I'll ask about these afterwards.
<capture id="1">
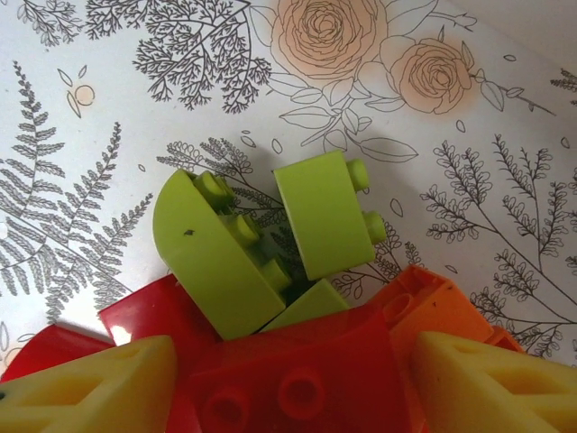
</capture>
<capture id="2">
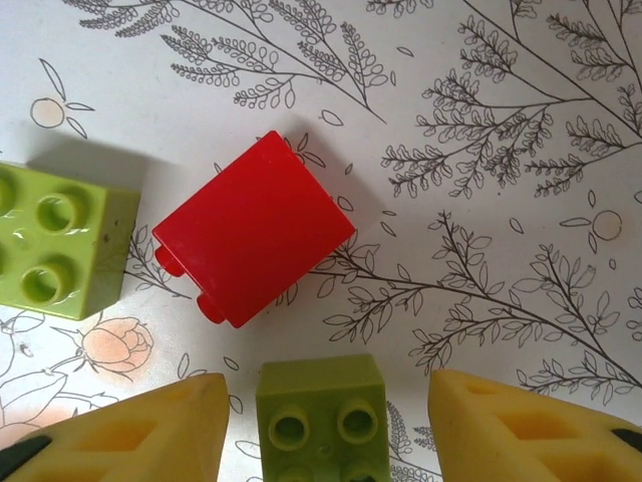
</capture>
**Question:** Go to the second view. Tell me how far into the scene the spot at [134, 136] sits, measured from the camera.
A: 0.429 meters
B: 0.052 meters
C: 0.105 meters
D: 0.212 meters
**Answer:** C

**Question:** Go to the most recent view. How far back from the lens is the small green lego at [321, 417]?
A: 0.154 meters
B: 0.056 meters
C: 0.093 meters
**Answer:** C

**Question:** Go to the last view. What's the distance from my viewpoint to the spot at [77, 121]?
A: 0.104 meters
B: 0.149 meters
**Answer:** A

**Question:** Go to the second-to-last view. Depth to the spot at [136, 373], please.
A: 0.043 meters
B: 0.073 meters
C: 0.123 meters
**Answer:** B

